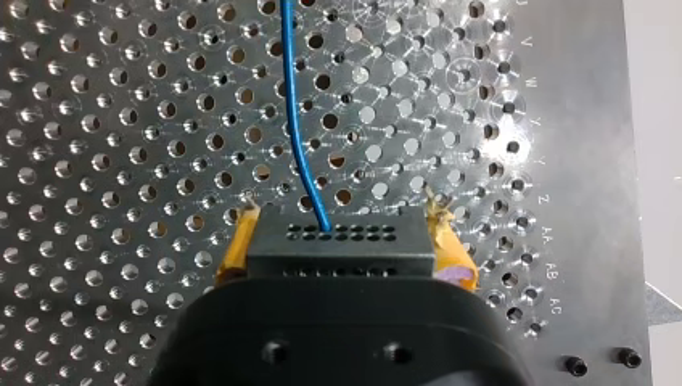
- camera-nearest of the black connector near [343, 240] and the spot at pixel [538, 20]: the black connector near [343, 240]
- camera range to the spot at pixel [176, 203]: 0.25 meters
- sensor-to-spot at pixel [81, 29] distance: 0.24 meters
